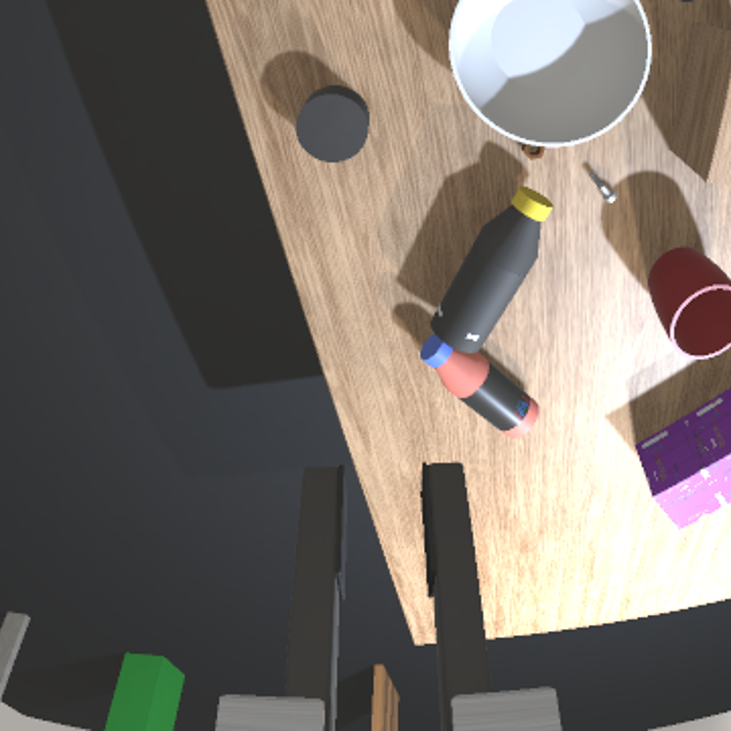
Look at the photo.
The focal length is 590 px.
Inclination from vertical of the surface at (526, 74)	89 deg
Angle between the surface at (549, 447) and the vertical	90 deg
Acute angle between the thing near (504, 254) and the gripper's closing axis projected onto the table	66 deg
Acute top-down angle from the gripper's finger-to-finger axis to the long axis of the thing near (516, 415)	44 deg
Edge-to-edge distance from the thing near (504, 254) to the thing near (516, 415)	0.9 centimeters
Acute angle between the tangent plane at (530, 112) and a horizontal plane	45 deg
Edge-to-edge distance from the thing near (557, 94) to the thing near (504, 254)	4.3 centimeters
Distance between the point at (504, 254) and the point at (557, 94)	13.1 centimeters
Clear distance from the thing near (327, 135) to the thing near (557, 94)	6.9 centimeters
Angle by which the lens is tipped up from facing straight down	39 deg
